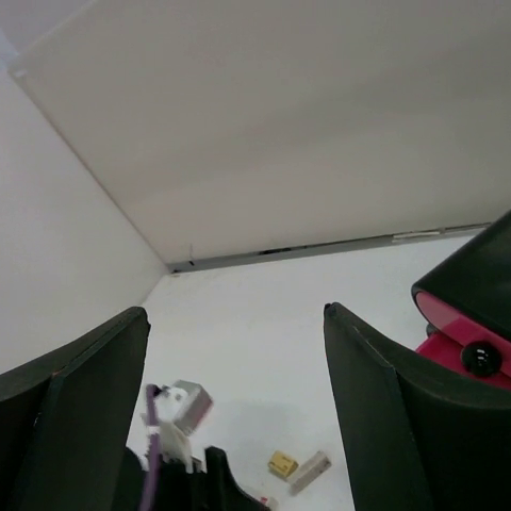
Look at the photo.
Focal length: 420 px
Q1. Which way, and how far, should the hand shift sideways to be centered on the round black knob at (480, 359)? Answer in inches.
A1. Right 7.4 in

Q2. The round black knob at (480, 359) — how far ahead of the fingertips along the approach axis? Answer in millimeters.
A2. 68 mm

